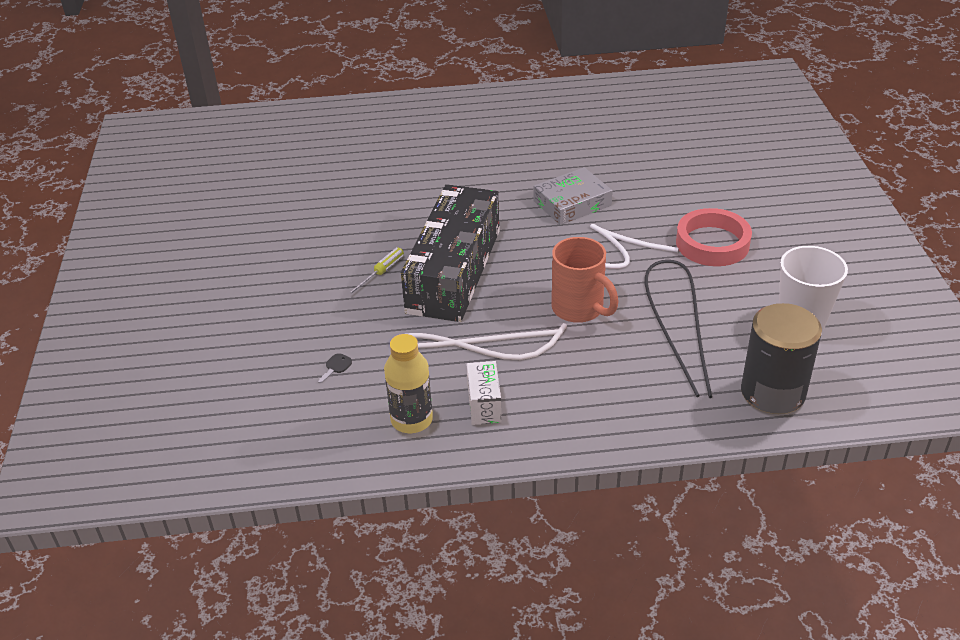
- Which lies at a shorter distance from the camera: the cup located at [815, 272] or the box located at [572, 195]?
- the cup
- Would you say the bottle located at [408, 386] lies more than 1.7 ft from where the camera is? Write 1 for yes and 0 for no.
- 1
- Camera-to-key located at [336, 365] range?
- 4.3 ft
